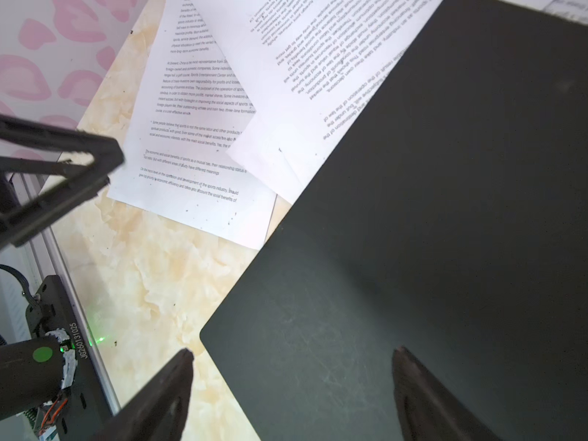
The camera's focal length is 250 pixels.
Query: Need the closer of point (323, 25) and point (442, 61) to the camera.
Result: Out of point (323, 25) and point (442, 61), closest to the camera is point (442, 61).
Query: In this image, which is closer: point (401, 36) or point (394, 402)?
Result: Between point (401, 36) and point (394, 402), the lens is nearest to point (394, 402).
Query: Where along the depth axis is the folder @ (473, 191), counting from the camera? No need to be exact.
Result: The camera depth at the folder @ (473, 191) is 15 centimetres.
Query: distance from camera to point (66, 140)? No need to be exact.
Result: From where the picture was taken, point (66, 140) is about 13 centimetres away.
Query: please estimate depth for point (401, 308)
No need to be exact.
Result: The distance between the lens and point (401, 308) is 15 centimetres.
